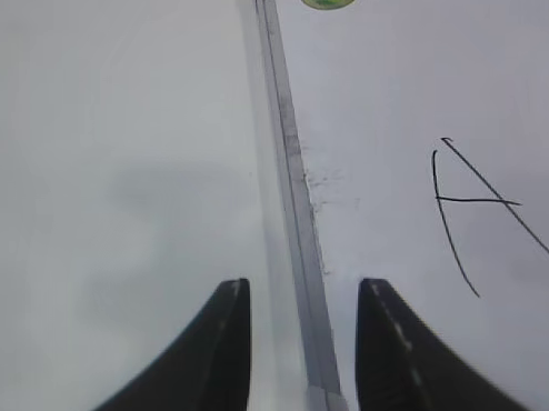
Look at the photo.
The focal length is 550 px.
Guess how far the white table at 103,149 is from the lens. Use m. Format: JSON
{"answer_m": 0.417}
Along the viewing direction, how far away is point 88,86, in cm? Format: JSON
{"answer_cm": 45.6}
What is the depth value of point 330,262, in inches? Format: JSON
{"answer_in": 13.6}
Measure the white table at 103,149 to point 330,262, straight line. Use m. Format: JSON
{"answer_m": 0.195}
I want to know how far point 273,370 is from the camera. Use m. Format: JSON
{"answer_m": 0.314}
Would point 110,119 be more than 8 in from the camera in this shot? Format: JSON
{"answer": true}
